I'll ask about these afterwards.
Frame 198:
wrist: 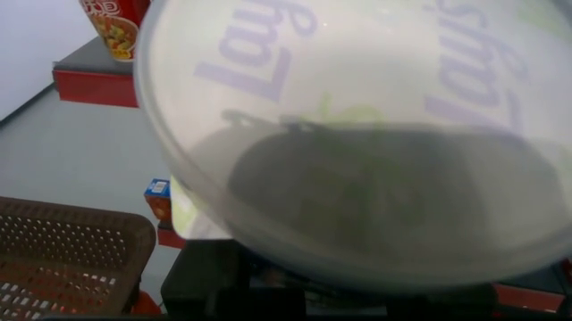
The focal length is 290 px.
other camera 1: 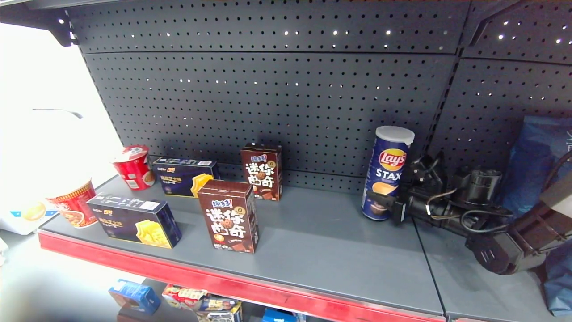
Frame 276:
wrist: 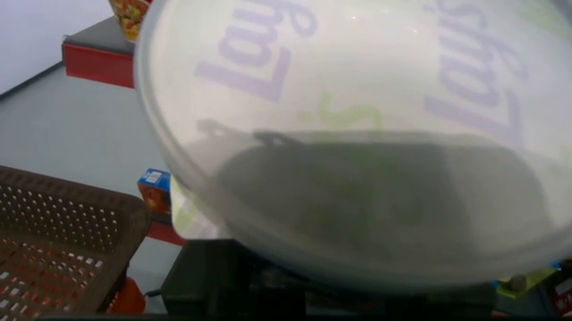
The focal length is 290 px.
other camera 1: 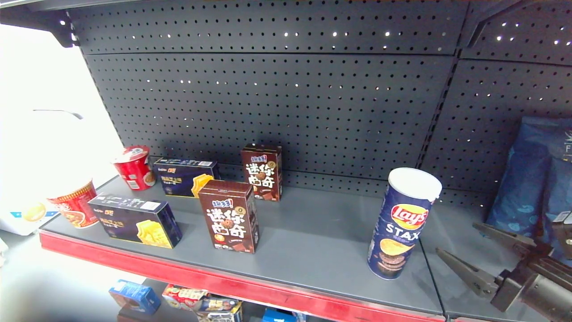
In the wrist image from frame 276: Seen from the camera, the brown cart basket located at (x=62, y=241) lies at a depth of 30 cm.
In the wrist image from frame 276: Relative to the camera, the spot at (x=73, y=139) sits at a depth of 129 cm.
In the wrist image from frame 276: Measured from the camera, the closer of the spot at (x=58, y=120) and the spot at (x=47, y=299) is the spot at (x=47, y=299).
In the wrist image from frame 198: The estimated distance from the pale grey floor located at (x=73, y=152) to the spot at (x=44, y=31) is 72 cm.
